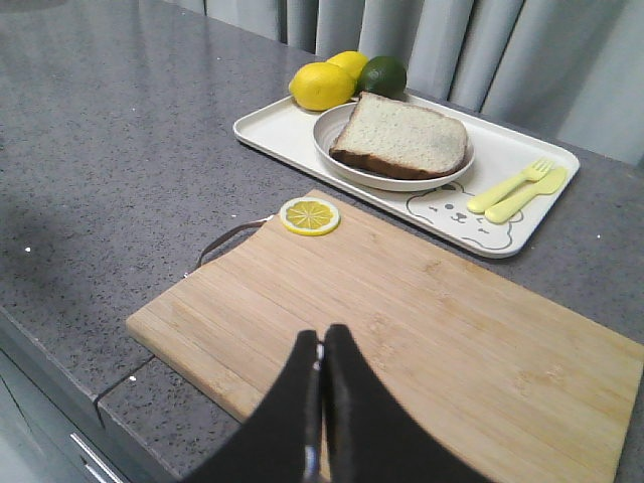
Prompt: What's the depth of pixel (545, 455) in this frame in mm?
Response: About 309 millimeters

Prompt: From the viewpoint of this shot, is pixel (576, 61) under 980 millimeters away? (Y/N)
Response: Y

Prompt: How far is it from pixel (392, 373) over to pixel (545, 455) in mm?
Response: About 104 millimeters

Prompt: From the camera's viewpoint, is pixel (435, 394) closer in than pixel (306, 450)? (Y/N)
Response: N

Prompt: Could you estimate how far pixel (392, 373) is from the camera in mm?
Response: About 348 millimeters

